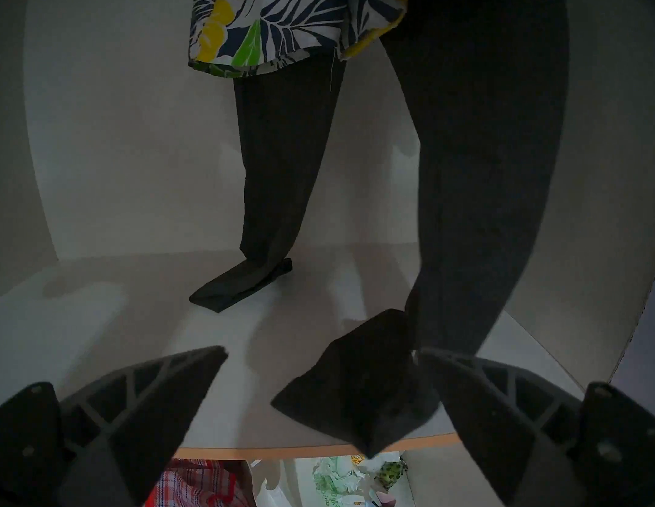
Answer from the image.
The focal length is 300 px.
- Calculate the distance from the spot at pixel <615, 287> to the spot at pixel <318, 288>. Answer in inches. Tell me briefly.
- Best guess: 15.6 in.
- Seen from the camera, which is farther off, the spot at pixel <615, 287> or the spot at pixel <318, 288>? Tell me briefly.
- The spot at pixel <318, 288> is the farther one.
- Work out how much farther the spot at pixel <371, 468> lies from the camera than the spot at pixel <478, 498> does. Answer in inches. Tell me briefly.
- Approximately 17.2 in.
